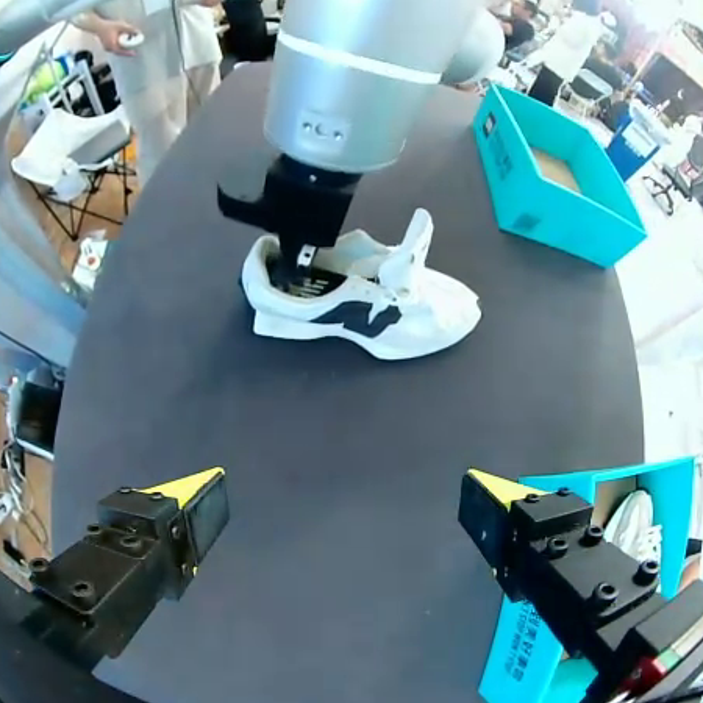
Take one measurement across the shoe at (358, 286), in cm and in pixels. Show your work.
Physical span ≈ 14.4 cm
Edge pixels: (349, 232), (370, 354)
Apparent span = √((370 - 349)² + (354 - 232)²) = 124 px
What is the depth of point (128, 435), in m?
0.341
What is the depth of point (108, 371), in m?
0.361
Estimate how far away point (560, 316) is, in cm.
46.6
